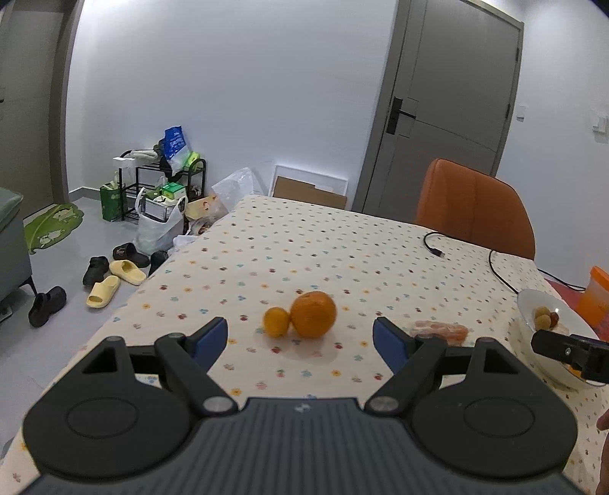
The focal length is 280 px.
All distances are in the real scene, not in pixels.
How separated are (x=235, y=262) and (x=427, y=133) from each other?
1602mm

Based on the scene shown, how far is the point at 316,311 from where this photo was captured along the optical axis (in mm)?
234

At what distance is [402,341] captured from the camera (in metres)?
0.11

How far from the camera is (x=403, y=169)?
1607 mm

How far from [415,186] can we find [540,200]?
79.8 cm

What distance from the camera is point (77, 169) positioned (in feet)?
6.08

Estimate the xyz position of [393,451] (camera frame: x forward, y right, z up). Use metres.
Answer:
(0.043, 0.018, -0.038)

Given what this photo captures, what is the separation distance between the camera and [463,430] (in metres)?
0.04

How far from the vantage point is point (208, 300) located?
262mm

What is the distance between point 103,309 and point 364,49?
1972 millimetres

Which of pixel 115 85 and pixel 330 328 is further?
pixel 115 85

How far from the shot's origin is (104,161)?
1.83 metres

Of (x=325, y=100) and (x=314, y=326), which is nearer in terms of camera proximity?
(x=314, y=326)

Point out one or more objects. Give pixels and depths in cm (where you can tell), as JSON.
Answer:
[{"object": "orange-lidded cup", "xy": [596, 299]}, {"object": "plate", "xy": [529, 324], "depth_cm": 24.7}, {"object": "small kumquat", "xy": [277, 322], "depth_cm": 23.2}]

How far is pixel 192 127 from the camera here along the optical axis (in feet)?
5.42

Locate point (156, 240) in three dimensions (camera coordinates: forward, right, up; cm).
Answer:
(149.2, -84.8, 7.9)

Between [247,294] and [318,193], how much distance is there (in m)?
1.47

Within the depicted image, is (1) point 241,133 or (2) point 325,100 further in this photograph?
(1) point 241,133
